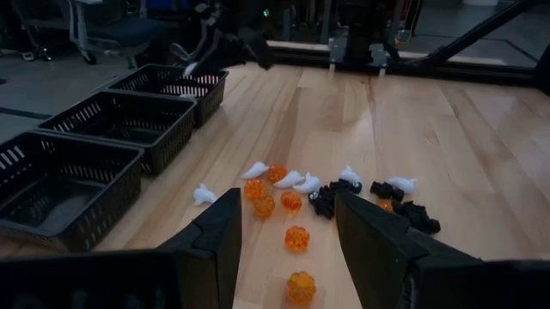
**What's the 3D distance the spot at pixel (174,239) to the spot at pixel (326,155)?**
30.7 cm

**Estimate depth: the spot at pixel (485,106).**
47.6 cm

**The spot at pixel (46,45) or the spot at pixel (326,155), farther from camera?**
the spot at pixel (46,45)

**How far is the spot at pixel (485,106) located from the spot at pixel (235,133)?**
43.0 cm

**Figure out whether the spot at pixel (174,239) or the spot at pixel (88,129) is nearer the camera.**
the spot at pixel (174,239)

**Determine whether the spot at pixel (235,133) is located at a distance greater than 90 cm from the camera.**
nope

